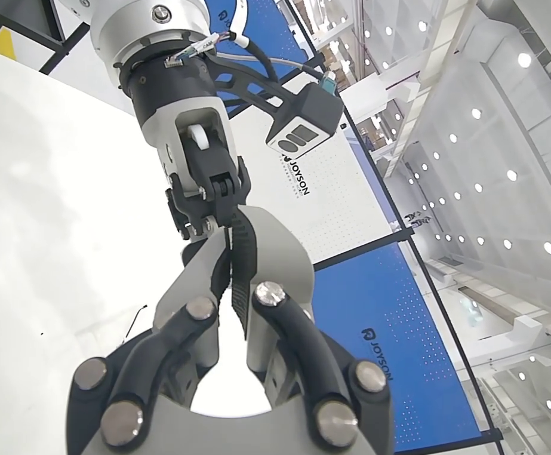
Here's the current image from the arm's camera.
1. is the camera less than 300 cm away from the surface at (490, 341)
Reply YES or NO.
NO
2. is the camera less than 660 cm away from the surface at (401, 136)
Reply YES or NO.
YES
3. is the camera less than 560 cm away from the surface at (477, 78)
Reply YES or NO.
YES
4. is the camera less than 800 cm away from the surface at (499, 138)
Reply YES or NO.
YES
5. is the camera less than 830 cm away from the surface at (427, 178)
Reply YES or NO.
YES
